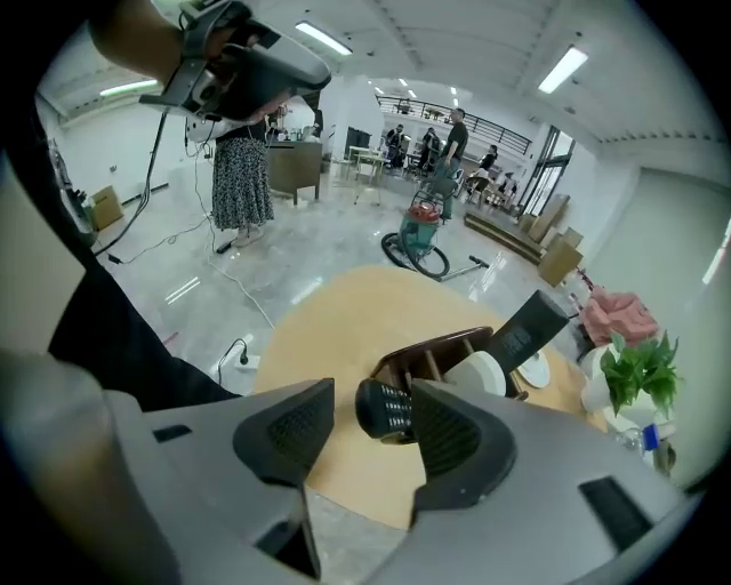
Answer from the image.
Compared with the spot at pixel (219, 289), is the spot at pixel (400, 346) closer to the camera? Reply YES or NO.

YES.

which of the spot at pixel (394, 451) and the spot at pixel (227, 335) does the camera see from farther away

The spot at pixel (227, 335).

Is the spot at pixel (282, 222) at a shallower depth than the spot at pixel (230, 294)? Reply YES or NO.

NO.

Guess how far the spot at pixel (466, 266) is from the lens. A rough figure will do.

1603 mm.

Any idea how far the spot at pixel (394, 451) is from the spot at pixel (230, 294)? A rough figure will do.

1071 mm.

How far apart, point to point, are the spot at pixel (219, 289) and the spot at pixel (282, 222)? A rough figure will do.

990 mm.

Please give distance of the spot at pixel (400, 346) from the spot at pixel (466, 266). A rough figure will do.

1650 mm.

